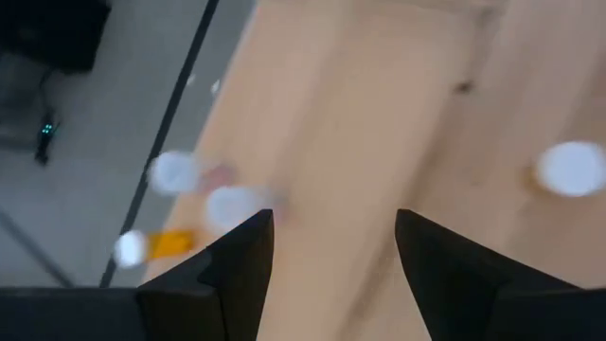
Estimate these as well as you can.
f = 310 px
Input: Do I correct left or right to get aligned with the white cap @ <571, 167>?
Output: Right
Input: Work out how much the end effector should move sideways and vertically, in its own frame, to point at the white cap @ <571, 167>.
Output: 20.6 centimeters to the right / 2.4 centimeters down
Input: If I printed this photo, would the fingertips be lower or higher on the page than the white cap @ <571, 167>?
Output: Lower
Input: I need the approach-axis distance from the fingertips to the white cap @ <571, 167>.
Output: 13.8 centimeters
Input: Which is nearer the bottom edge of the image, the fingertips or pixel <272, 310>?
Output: Pixel <272, 310>
